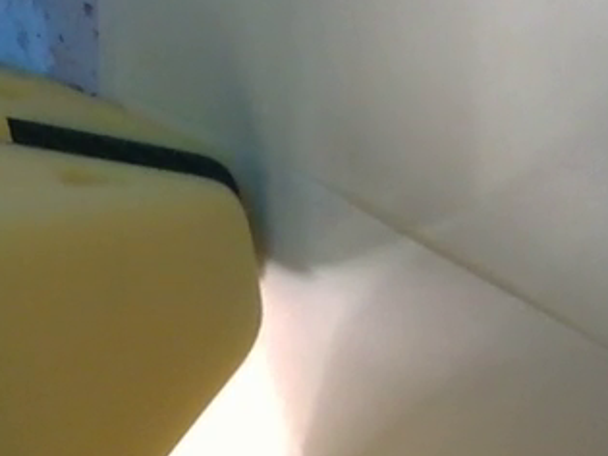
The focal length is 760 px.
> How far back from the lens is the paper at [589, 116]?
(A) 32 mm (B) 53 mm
(B) 53 mm
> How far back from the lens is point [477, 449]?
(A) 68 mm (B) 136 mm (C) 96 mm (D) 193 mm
(A) 68 mm
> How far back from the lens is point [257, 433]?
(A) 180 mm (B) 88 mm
(B) 88 mm
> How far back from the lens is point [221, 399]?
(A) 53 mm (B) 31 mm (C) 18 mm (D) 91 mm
(D) 91 mm
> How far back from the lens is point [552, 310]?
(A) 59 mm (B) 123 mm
(A) 59 mm
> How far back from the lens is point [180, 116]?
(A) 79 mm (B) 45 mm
(A) 79 mm
